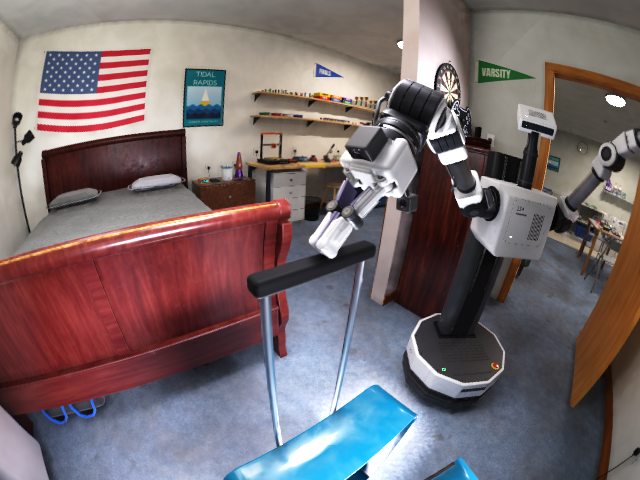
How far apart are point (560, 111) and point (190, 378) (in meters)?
6.028

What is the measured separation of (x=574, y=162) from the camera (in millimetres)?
3945

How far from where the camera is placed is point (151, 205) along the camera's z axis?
1624mm

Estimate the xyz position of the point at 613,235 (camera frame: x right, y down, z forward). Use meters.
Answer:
(4.014, -0.062, 1.930)

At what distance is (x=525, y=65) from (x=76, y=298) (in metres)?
3.039

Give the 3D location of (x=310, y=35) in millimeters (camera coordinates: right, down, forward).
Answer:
(-125, -2694, 2710)

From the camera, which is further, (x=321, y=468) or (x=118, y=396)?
(x=118, y=396)

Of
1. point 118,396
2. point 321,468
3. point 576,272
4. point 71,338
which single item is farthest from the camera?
point 576,272

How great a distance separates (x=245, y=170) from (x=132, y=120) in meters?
1.568

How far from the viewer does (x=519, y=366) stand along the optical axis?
123.8 centimetres

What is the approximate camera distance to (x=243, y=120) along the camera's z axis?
2914 millimetres

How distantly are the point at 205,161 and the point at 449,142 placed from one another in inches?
114.59

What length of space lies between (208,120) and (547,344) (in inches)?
156.66

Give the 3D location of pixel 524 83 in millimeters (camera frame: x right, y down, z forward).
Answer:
(1628, -1246, 1361)

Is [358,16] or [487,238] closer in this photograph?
[487,238]

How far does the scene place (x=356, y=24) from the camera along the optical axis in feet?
7.458

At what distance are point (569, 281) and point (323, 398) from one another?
3.441 metres

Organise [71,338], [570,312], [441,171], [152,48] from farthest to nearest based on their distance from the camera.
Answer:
[152,48] > [570,312] > [441,171] > [71,338]

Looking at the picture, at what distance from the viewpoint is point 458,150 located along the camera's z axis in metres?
0.569

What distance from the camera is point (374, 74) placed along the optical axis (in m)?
3.938

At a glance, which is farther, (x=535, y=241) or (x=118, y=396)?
(x=118, y=396)

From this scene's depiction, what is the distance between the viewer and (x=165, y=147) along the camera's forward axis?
7.706 feet

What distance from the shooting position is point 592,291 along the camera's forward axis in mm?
2022
